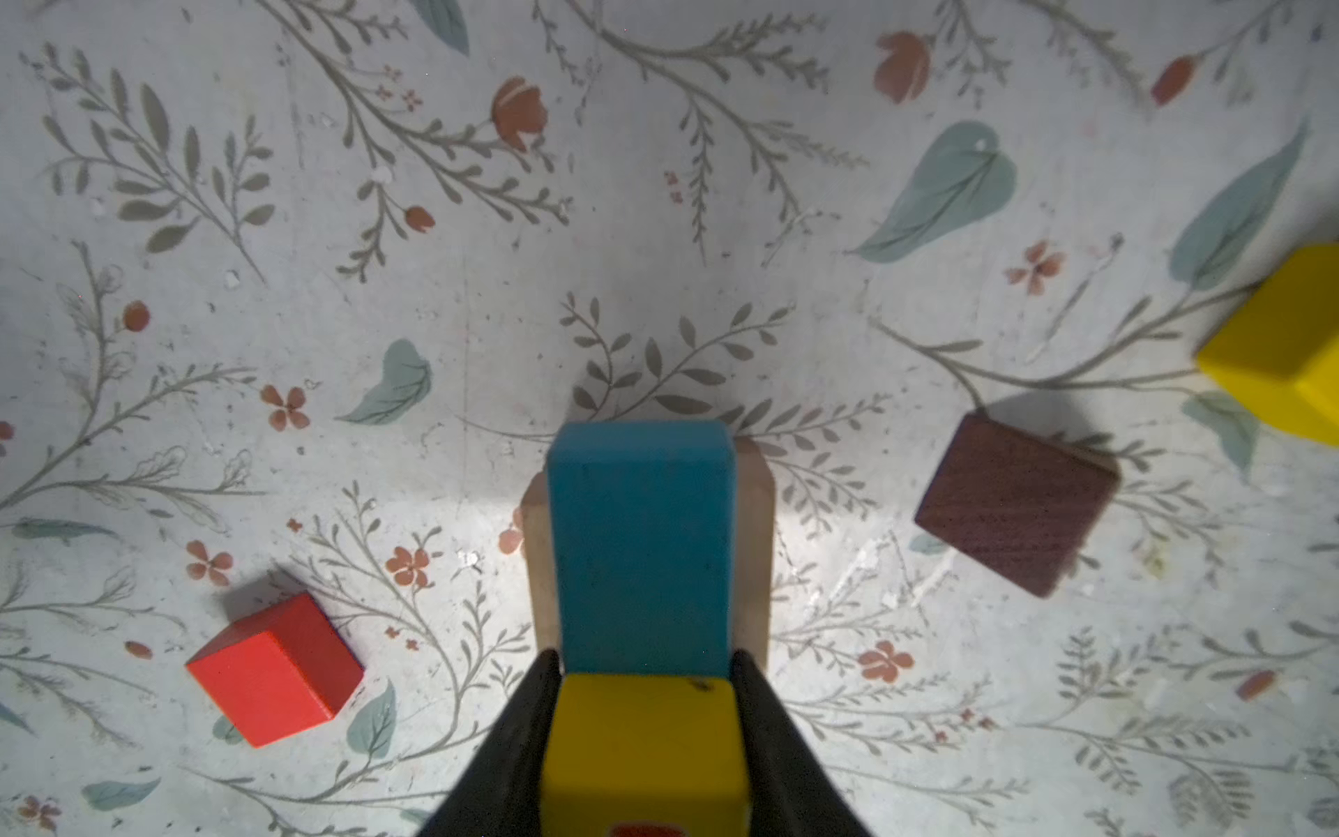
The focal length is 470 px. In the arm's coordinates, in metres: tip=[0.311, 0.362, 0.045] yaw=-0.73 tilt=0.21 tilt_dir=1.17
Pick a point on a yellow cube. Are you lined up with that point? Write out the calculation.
Yellow cube: at (643, 755)
Spot straight below the gripper: (649, 572)
Gap right in the picture ≈ 0.002 m
Gap up in the picture ≈ 0.010 m (measured in the arm's xy plane; from this camera angle, the point appears below the landing spot)
Picture right, in the arm's axes = (cos(yaw), sin(yaw)) = (cos(-0.73), sin(-0.73)) = (0.745, -0.667)
Picture up, in the arm's axes = (-sin(yaw), cos(yaw)) = (0.667, 0.745)
Move = gap right * picture right + gap up * picture up = 0.002 * (0.745, -0.667) + 0.010 * (0.667, 0.745) = (0.008, 0.006) m
Target = tip + move = (0.311, 0.362) + (0.008, 0.006) = (0.319, 0.368) m
Distance to move = sqrt(0.008^2 + 0.006^2) = 0.010 m
Lined up (within 0.02 m)? 0.010 < 0.02, so yes
